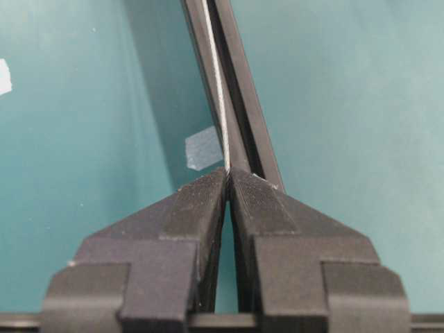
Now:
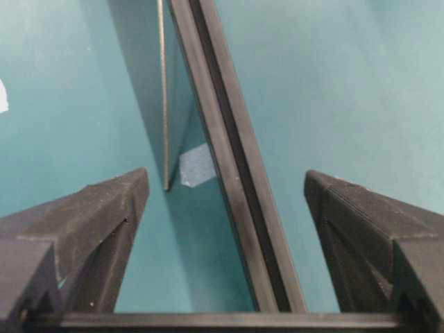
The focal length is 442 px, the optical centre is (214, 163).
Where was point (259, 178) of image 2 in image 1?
[268, 162]
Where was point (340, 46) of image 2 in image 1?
[348, 31]
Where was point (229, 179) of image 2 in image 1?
[237, 162]
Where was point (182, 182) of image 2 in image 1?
[188, 166]
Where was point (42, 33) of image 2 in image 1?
[47, 13]
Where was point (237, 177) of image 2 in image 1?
[246, 161]
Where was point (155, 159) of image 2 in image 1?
[162, 142]
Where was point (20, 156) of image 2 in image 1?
[25, 137]
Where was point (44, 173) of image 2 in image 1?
[50, 154]
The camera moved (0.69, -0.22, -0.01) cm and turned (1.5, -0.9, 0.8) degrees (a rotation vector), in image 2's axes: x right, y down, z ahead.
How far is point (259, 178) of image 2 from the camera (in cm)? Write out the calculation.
In image 1: (268, 162)
Lens distortion: small
Without the rotation = (268, 162) rotated by (-1.5, 0.9, -0.8) degrees = (275, 173)
Shift in x = 275 - 259 = 16 px
Pixels from centre = 275 - 214 = 61 px
Depth = (focal length * move right - pixels from centre * move ahead) / shift = (442 * 0.69 - 61 * (-0.01)) / 16 = (304.98 - (-0.61)) / 16 = 305.59 / 16 = 19.1 cm
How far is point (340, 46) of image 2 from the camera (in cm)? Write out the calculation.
In image 1: (348, 31)
Lens distortion: small
Without the rotation = (348, 31) rotated by (-1.5, 0.9, -0.8) degrees = (353, 41)
Shift in x = 353 - 340 = 13 px
Pixels from centre = 353 - 214 = 139 px
Depth = (focal length * move right - pixels from centre * move ahead) / shift = (442 * 0.69 - 139 * (-0.01)) / 13 = (304.98 - (-1.39)) / 13 = 306.37 / 13 = 23.6 cm
